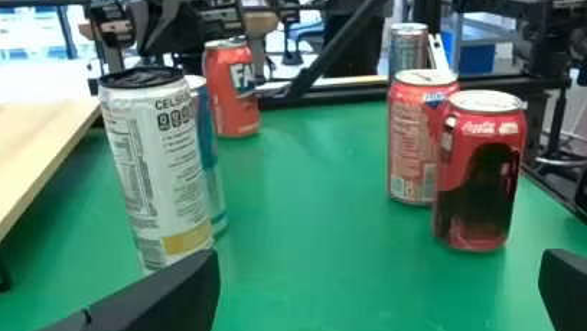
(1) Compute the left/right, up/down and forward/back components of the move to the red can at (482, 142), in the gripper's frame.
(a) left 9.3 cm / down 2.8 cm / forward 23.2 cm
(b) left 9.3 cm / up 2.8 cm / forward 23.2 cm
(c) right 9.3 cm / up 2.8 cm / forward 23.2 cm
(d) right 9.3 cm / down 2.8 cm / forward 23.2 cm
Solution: d
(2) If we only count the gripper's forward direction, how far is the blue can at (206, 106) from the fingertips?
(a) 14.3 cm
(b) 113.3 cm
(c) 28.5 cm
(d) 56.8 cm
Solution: c
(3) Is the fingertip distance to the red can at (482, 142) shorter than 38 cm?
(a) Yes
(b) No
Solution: a
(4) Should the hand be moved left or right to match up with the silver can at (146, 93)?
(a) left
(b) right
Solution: a
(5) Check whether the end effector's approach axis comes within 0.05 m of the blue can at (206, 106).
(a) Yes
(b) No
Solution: b
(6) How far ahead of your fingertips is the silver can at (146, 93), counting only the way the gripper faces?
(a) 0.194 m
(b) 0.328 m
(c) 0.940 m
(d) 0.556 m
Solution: a
